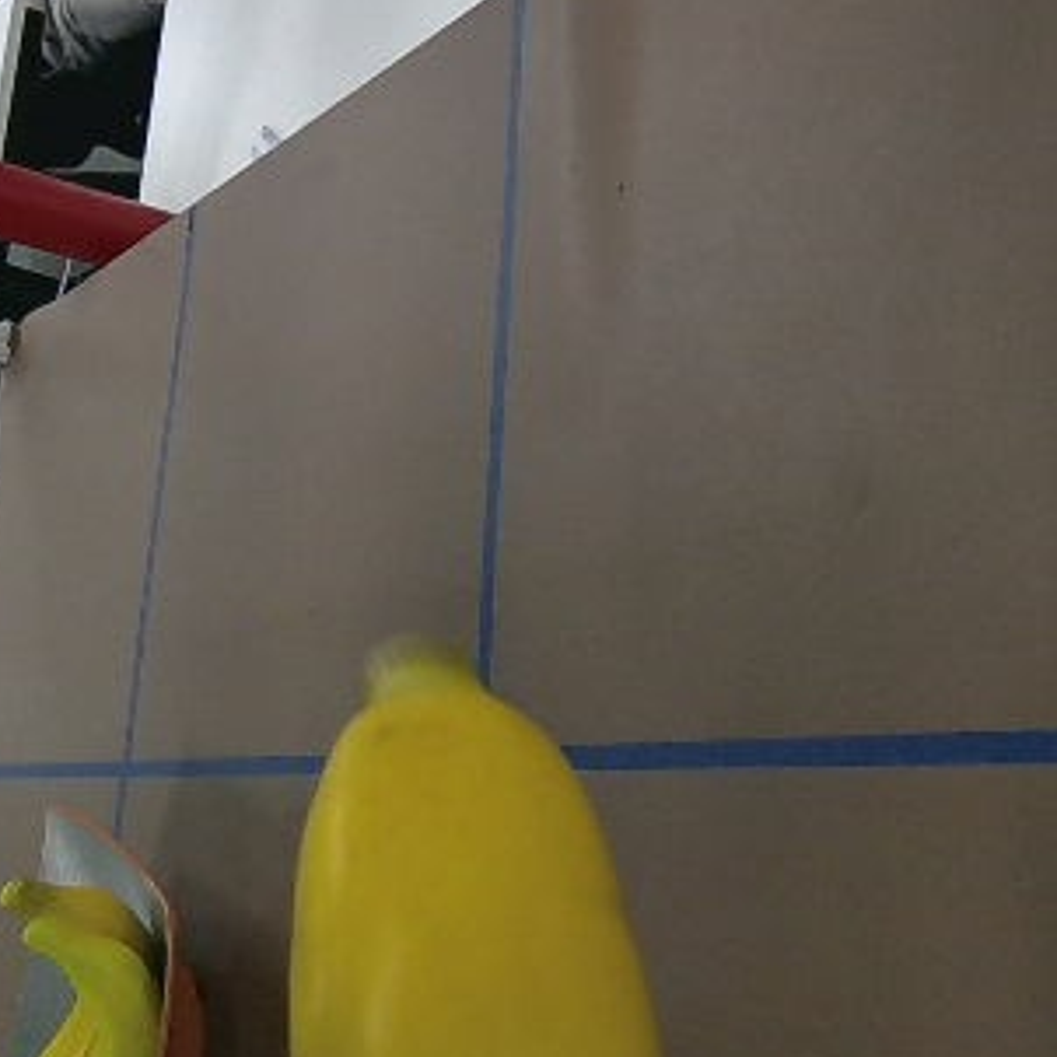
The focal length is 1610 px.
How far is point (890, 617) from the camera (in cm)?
54.0
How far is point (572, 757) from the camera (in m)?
0.668
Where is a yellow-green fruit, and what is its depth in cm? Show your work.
Position in the image: (470, 1016)
Endpoints: (295, 916), (624, 916)
Size in the image = 624 − 295 = 329 px
True size ≈ 3.0 cm
Distance = focal length × true size ÷ size in the image = 1610 × 3.0 ÷ 329 = 14.7 cm
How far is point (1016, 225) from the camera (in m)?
0.531
